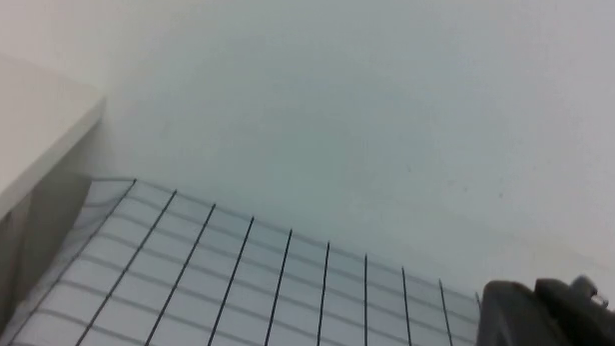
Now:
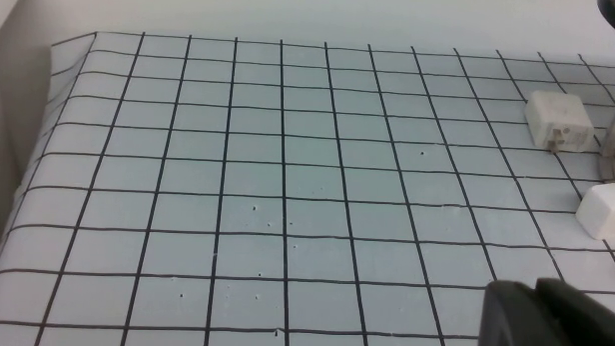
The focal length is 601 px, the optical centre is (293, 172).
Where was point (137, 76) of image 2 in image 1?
[159, 230]
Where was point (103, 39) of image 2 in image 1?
[140, 188]
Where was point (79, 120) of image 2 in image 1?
[99, 256]
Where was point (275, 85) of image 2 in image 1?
[275, 271]
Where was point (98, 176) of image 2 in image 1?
[100, 315]
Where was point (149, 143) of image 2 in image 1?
[152, 296]
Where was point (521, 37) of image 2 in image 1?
hidden
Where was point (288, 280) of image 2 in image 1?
out of view
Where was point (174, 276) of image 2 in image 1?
out of view
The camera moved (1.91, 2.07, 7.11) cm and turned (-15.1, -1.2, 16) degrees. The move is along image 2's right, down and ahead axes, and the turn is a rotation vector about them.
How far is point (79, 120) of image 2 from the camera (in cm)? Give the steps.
In image 1: (99, 256)
Lens distortion: small
With the camera's turn undone = (99, 256) rotated by (15.1, 1.2, -16) degrees = (123, 146)
Disparity in x = 123 - 79 = 44 px
Pixels from centre = 123 - 293 = -170 px
Depth = (focal length × move right - pixels from centre × move ahead) / disparity = (601 × 1.91 - (-170) × 7.11) / 44 = (1147.91 - (-1208.7)) / 44 = 2356.61 / 44 = 53.6 cm
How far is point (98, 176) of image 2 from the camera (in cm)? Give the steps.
In image 1: (100, 315)
Lens distortion: small
With the camera's turn undone = (100, 315) rotated by (15.1, 1.2, -16) degrees = (144, 199)
Disparity in x = 144 - 98 = 46 px
Pixels from centre = 144 - 293 = -149 px
Depth = (focal length × move right - pixels from centre × move ahead) / disparity = (601 × 1.91 - (-149) × 7.11) / 46 = (1147.91 - (-1059.39)) / 46 = 2207.3 / 46 = 48.0 cm
